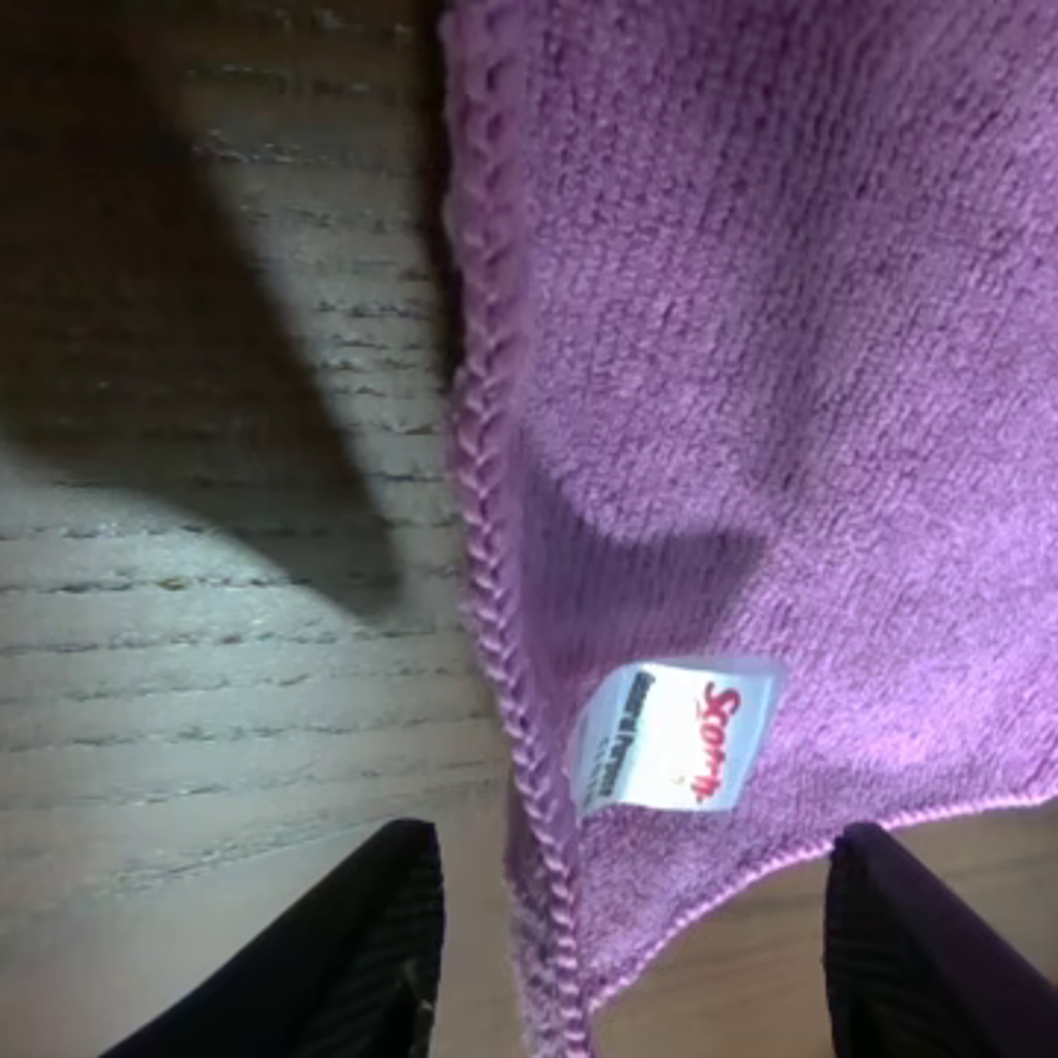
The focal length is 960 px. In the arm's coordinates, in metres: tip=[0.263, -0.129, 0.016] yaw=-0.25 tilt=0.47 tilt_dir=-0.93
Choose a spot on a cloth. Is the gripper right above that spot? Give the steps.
Cloth: pixel (1012, 368)
Where the gripper would land: (543, 694)
Error right in the picture ≈ 0.057 m
Error up in the picture ≈ 0.031 m
Picture right, in the arm's axes = (cos(yaw), sin(yaw)) = (cos(-0.25), sin(-0.25)) = (0.969, -0.247)
Picture up, in the arm's axes = (-sin(yaw), cos(yaw)) = (0.247, 0.969)
Move = error right * picture right + error up * picture up = 0.057 * (0.969, -0.247) + 0.031 * (0.247, 0.969) = (0.063, 0.016) m
Goal = tip + move = (0.263, -0.129) + (0.063, 0.016) = (0.326, -0.113) m
Distance to move = sqrt(0.063^2 + 0.016^2) = 0.065 m
Lined up (within 0.02 m)? 0.065 >= 0.02, so no
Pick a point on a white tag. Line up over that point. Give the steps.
White tag: pixel (671, 724)
Where the gripper would land: (543, 694)
Error right in the picture ≈ 0.018 m
Error up in the picture ≈ -0.016 m
Picture right, in the arm's axes = (cos(yaw), sin(yaw)) = (cos(-0.25), sin(-0.25)) = (0.969, -0.247)
Picture up, in the arm's axes = (-sin(yaw), cos(yaw)) = (0.247, 0.969)
Move = error right * picture right + error up * picture up = 0.018 * (0.969, -0.247) + (-0.016) * (0.247, 0.969) = (0.013, -0.020) m
Goal = tip + move = (0.263, -0.129) + (0.013, -0.020) = (0.276, -0.149) m
Distance to move = sqrt(0.013^2 + (-0.020)^2) = 0.024 m
Already lined up (within 0.02 m)? 0.024 >= 0.02, so no
